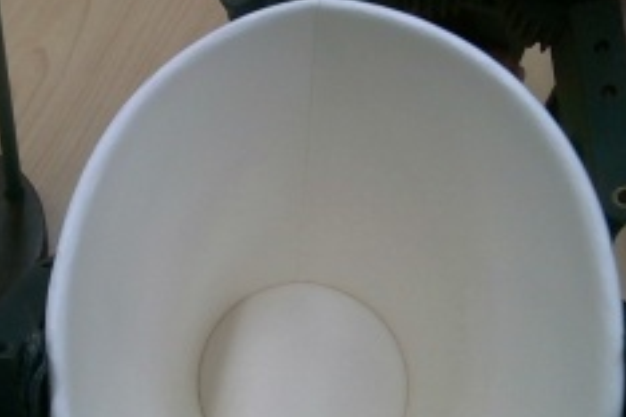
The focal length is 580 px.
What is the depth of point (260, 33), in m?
0.077
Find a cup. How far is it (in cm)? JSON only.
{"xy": [325, 306], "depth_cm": 13.6}
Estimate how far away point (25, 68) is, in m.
0.306
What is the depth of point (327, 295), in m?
0.136
